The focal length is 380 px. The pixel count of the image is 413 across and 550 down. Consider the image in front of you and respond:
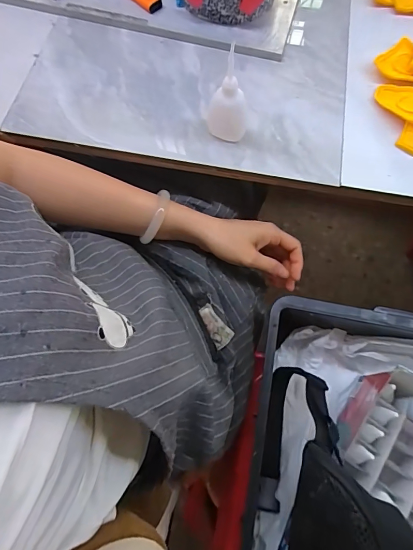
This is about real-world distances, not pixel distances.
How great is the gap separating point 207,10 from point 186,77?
0.097m

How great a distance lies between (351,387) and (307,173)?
300 millimetres

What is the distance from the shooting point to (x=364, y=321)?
0.460 m

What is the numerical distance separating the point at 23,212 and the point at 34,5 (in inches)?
16.02

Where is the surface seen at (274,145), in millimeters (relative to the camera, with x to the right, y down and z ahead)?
(80, -153, 425)

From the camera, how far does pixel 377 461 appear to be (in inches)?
17.35

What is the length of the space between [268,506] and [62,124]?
1.648ft

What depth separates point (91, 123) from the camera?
437 millimetres

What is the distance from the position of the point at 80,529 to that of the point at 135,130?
0.377m

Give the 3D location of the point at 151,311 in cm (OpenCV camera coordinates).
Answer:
(-5.0, 3.1, 35.3)

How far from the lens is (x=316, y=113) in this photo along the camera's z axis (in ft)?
1.446

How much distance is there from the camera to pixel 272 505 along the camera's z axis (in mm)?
461

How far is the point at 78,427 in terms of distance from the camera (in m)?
0.265

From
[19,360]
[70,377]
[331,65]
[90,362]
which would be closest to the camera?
[19,360]

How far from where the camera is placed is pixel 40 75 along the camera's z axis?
46.4cm

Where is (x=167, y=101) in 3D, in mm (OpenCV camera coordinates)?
(-48, -217, 446)

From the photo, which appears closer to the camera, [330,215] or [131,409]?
[131,409]

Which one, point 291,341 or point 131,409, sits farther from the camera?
point 291,341

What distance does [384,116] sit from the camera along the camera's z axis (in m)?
0.430

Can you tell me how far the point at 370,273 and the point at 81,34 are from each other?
1.018 meters

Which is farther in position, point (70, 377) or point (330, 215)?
point (330, 215)

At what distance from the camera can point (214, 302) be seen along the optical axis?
17.69 inches

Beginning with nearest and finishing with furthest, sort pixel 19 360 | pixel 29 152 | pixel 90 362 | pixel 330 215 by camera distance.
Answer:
pixel 19 360, pixel 90 362, pixel 29 152, pixel 330 215
